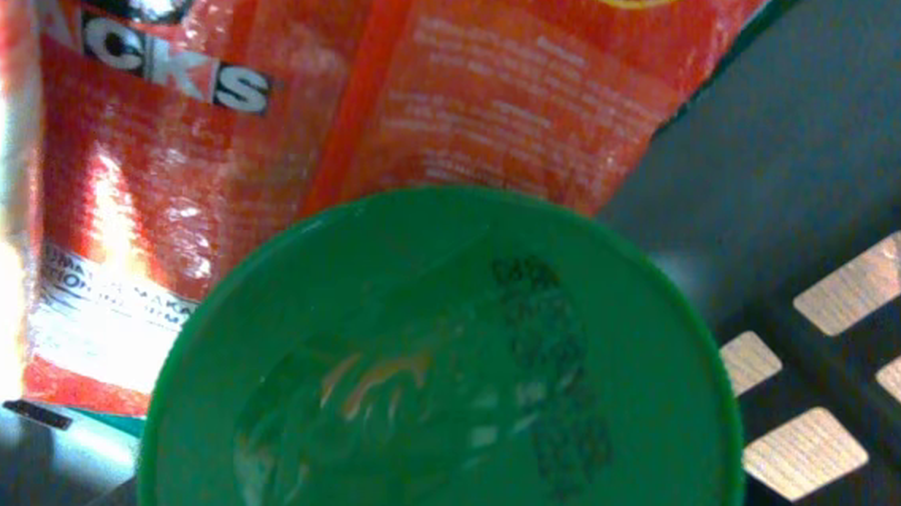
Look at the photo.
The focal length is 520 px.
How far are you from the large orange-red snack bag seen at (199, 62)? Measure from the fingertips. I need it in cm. 7.2 cm
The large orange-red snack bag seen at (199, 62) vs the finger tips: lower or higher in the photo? higher
